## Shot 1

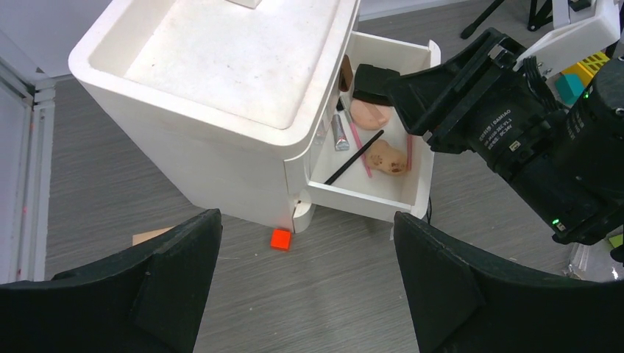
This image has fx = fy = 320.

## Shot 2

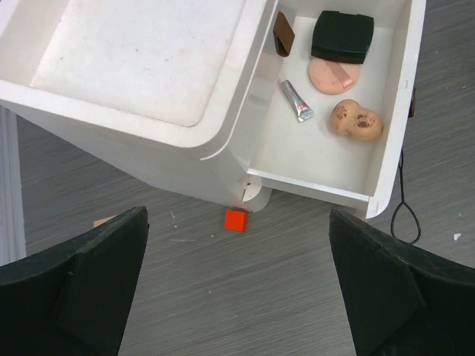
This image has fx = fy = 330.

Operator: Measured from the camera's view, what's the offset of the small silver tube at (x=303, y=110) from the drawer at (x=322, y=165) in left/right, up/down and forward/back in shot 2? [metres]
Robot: 0.019 m left, 0.065 m up, 0.015 m forward
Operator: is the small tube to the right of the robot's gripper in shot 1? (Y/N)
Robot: Y
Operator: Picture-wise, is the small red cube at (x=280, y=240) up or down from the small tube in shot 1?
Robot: down
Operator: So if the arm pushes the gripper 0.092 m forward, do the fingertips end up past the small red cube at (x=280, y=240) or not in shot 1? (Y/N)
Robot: N
